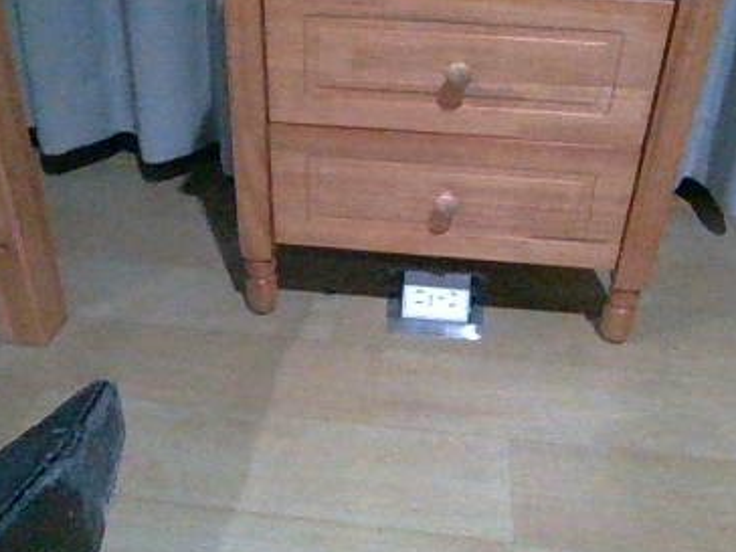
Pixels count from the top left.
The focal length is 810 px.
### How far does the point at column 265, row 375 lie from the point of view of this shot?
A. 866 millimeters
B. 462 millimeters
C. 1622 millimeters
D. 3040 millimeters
A. 866 millimeters

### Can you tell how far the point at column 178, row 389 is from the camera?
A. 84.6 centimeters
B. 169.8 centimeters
A. 84.6 centimeters

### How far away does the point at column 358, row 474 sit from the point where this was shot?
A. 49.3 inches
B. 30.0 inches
B. 30.0 inches

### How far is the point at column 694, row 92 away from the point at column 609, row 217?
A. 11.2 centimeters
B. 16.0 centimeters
B. 16.0 centimeters

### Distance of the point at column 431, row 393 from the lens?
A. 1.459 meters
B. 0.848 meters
B. 0.848 meters

